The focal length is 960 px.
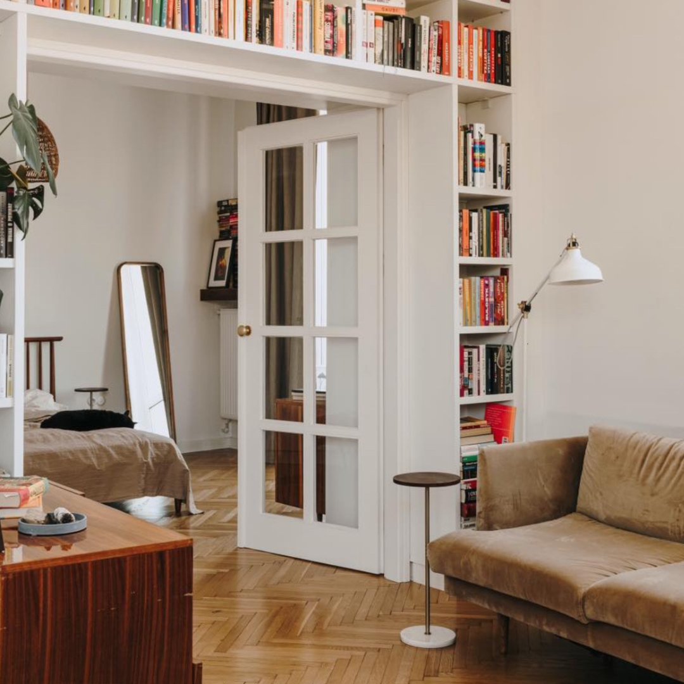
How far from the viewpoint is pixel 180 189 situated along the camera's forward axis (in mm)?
8281

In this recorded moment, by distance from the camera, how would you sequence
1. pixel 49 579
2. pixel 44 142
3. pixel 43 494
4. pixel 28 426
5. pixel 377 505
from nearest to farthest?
pixel 49 579, pixel 43 494, pixel 377 505, pixel 28 426, pixel 44 142

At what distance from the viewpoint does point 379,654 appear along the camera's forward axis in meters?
3.43

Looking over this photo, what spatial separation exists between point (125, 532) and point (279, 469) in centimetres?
251

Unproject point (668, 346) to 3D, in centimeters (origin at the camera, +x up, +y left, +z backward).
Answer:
(-2, -130, -386)

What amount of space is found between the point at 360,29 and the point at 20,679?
287cm

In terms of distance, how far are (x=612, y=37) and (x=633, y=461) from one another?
6.01 ft

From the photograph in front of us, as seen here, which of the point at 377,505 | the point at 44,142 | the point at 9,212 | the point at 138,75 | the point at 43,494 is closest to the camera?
the point at 43,494

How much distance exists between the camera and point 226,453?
8.23 meters

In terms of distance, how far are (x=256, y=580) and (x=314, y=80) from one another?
7.29 feet

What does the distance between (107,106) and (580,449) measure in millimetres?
5499

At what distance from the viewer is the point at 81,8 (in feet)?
10.8

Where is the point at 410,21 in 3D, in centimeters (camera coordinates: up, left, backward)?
(137, -29, -412)

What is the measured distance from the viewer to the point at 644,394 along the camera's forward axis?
3.95m

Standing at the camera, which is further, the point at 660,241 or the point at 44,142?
the point at 44,142

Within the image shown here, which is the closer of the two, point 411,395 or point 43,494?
point 43,494

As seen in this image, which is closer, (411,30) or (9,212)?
(9,212)

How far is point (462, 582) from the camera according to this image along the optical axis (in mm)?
3381

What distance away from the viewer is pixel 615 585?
9.17 feet

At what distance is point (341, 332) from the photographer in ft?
14.9

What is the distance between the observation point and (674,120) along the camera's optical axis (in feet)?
12.6

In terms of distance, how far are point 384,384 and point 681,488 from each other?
1.54 meters

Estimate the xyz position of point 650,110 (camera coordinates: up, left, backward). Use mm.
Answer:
(943, -1256, -3932)
